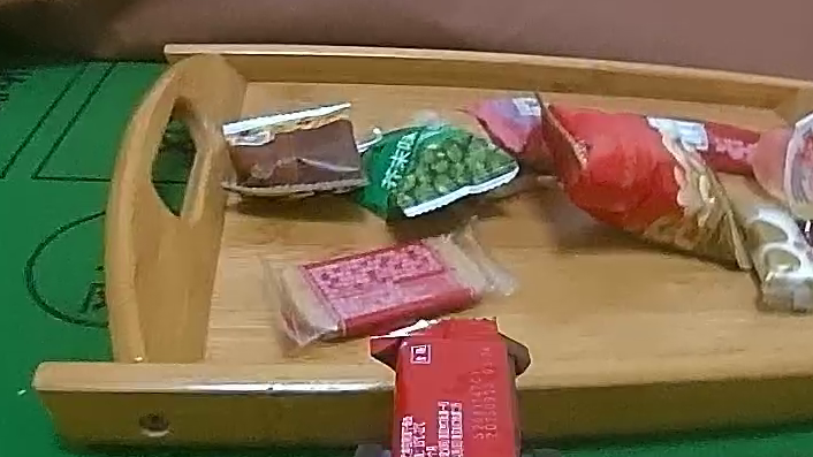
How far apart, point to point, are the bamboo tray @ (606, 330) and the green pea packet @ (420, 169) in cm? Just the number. 8.6
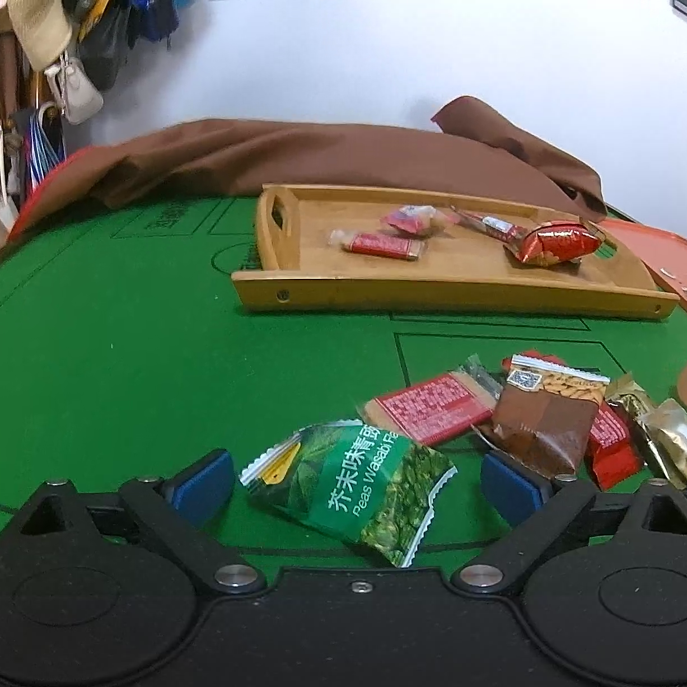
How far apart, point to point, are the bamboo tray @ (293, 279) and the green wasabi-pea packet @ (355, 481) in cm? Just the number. 14.6
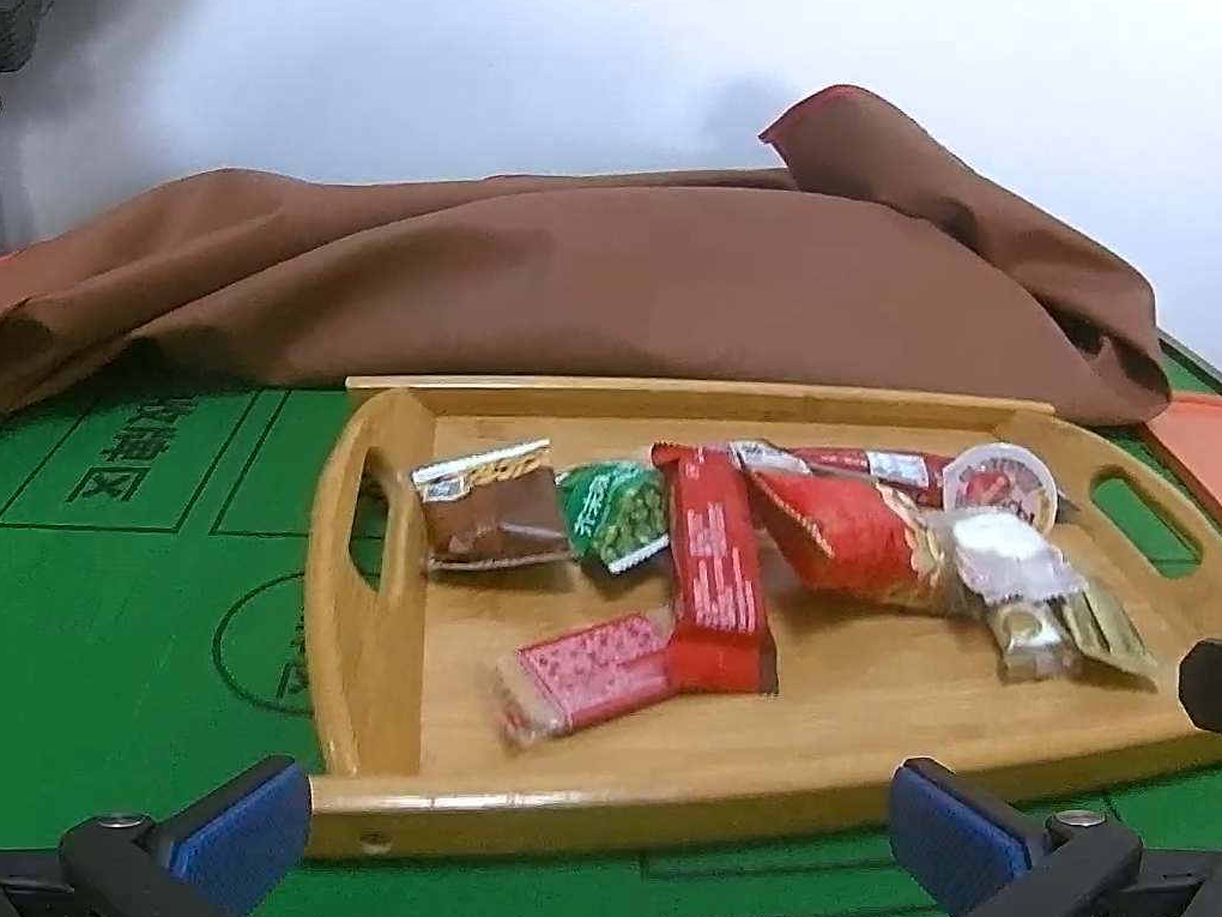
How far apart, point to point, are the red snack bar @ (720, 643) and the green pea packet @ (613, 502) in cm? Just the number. 6.9
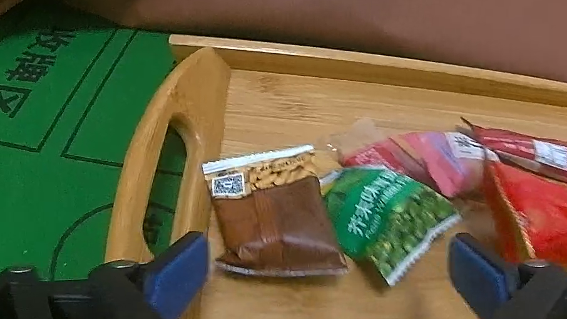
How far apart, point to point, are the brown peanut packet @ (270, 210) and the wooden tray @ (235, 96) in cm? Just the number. 10.1
